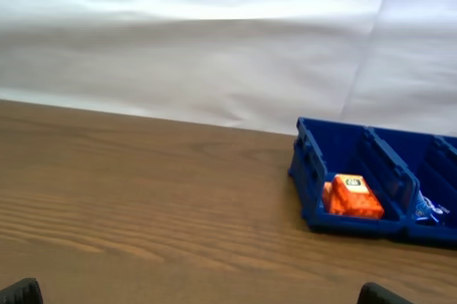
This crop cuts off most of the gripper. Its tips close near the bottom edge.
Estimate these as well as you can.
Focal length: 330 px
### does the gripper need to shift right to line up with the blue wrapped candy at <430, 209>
yes

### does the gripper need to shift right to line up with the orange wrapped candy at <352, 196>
yes

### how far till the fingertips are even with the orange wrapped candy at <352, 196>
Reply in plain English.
Only counting the approach direction, the orange wrapped candy at <352, 196> is forward of the fingertip plane by 262 mm.

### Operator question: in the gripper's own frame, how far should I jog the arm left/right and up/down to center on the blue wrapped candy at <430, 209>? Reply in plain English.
In the tool frame, pointing the fingers straight at the blue wrapped candy at <430, 209> calls for a shift of 272 mm to the right and 132 mm down.

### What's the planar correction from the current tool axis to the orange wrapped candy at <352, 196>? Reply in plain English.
Aligning the claw with the orange wrapped candy at <352, 196> in the gripper frame takes 164 mm to the right and 105 mm down.

